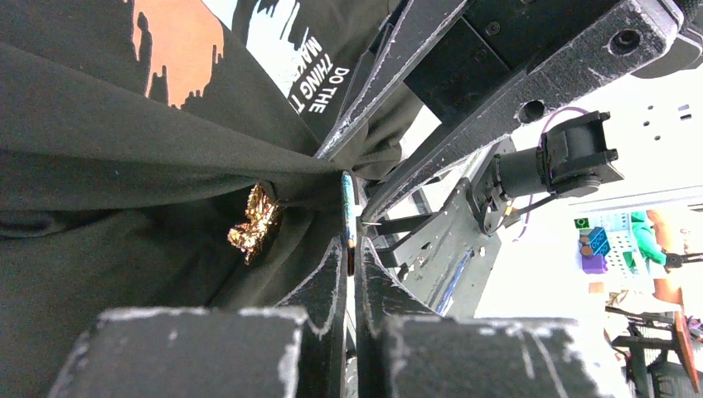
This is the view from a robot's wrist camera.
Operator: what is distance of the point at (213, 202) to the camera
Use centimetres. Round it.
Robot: 18 cm
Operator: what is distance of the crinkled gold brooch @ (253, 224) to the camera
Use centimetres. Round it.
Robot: 17 cm
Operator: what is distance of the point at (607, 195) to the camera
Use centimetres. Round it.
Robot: 75 cm
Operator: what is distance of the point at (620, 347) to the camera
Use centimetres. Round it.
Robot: 323 cm
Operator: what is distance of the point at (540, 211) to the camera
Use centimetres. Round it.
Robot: 64 cm
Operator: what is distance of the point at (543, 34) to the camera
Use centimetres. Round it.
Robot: 13 cm
